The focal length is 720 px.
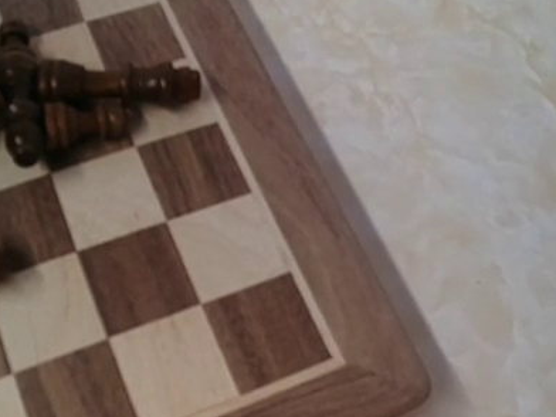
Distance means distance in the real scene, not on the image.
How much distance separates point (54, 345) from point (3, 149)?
7.3 cm

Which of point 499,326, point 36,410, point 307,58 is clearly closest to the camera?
point 36,410

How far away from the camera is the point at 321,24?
311 millimetres

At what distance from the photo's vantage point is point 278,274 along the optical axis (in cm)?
22.4

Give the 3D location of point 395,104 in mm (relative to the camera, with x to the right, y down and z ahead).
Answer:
(48, -43, 293)

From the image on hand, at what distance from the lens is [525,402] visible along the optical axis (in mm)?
237

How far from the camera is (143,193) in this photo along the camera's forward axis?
234mm

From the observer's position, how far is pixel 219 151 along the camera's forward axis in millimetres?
244

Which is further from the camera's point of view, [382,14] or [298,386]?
[382,14]

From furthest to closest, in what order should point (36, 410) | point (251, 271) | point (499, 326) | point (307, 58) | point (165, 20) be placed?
point (307, 58) → point (165, 20) → point (499, 326) → point (251, 271) → point (36, 410)

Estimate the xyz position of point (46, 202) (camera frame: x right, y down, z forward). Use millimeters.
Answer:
(-75, -2, 228)

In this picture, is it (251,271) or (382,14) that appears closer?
(251,271)

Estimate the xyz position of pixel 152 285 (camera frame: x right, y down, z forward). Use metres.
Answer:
(-0.038, 0.023, 0.218)

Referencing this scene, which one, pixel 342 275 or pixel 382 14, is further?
pixel 382 14

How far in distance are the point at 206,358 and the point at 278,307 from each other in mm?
27

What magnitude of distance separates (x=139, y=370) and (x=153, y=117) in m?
0.09

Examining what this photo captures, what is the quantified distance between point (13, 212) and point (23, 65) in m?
0.05

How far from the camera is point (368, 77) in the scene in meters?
0.30

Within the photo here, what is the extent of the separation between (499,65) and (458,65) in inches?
0.78

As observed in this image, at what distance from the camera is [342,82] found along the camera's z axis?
0.30 metres

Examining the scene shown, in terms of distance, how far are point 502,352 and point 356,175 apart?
0.280ft

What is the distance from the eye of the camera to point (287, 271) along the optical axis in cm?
22.5

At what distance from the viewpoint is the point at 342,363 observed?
212mm
